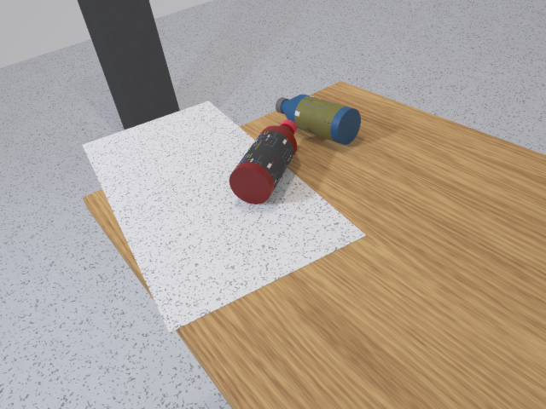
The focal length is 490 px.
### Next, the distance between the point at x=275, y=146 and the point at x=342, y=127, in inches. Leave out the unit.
5

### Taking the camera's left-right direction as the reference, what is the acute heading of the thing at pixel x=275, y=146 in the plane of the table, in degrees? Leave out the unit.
70

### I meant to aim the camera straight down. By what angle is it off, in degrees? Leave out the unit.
54

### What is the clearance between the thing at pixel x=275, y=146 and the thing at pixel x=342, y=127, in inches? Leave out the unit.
1

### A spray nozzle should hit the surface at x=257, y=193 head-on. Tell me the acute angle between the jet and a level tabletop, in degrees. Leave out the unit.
0

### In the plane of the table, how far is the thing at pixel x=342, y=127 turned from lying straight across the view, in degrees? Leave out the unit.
46

